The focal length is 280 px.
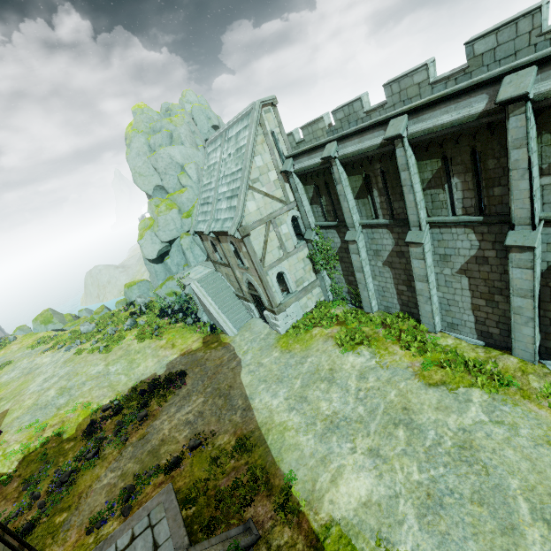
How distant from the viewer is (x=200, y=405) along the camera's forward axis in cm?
1593

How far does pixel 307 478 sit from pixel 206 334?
14.5 meters

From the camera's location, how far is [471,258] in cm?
1143

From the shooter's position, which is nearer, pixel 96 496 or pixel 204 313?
pixel 96 496

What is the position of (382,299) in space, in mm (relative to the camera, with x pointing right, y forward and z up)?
(6169, 16420, -1373)

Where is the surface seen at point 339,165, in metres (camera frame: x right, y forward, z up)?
(3.15, 14.08, 5.47)

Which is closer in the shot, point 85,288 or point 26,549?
point 26,549

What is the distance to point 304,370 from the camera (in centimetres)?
1527

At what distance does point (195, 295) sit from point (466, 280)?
1935cm

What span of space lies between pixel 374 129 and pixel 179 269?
25.0 m

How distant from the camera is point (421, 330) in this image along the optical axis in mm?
14286

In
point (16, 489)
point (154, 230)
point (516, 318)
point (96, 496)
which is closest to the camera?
point (516, 318)

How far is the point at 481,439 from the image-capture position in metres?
9.07

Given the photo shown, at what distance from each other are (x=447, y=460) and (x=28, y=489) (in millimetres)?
20121

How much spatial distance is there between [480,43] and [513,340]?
11405mm

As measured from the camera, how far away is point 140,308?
99.4ft

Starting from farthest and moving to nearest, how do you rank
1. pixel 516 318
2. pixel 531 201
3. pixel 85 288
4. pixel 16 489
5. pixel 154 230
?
pixel 85 288 → pixel 154 230 → pixel 16 489 → pixel 516 318 → pixel 531 201

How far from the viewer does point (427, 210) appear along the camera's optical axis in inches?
474

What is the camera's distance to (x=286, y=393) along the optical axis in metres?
14.3

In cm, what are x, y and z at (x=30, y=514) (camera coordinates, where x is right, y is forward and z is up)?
(-1175, 1354, -1142)

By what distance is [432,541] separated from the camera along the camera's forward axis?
7424mm

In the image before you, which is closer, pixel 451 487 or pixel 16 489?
pixel 451 487

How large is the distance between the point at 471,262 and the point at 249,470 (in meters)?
12.2
